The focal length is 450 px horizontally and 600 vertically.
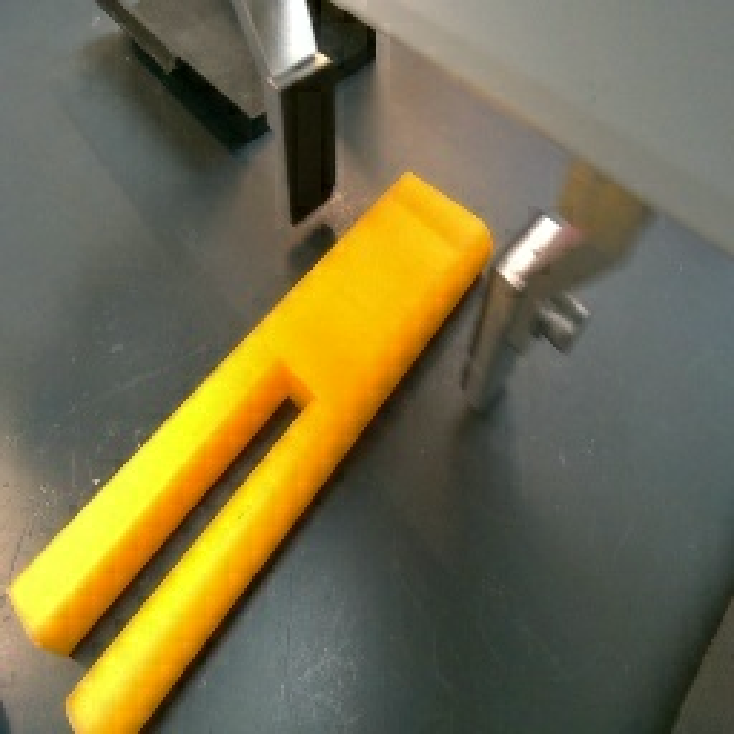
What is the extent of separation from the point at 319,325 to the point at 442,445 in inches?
1.78

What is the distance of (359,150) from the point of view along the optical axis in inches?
7.76

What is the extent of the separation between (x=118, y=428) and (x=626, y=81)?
0.141m

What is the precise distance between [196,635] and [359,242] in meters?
0.098

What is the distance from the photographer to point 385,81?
22.1 cm

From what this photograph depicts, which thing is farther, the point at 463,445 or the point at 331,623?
the point at 463,445

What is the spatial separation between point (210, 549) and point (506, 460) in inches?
3.24

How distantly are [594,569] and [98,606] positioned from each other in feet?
0.408

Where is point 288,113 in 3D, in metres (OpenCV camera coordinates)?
(-0.022, -0.059, 0.138)

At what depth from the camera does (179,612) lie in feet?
0.329

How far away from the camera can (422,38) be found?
0.231ft

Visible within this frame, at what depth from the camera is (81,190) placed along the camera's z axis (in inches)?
7.46

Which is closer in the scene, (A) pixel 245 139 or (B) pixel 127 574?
(B) pixel 127 574

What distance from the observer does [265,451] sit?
0.435ft

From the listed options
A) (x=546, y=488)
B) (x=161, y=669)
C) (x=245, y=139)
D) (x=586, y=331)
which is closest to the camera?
(x=161, y=669)

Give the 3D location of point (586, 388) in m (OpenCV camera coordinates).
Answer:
(0.071, 0.004, 0.140)

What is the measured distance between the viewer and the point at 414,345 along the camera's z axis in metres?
0.136

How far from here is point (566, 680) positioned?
105 millimetres

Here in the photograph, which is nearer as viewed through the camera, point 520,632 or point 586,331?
point 520,632

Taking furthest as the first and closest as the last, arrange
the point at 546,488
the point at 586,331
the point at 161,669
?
the point at 586,331 > the point at 546,488 > the point at 161,669

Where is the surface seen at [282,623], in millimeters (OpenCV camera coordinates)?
(-19, 48, 112)

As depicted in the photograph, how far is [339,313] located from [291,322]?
1.5 cm

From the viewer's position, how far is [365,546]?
12.0cm
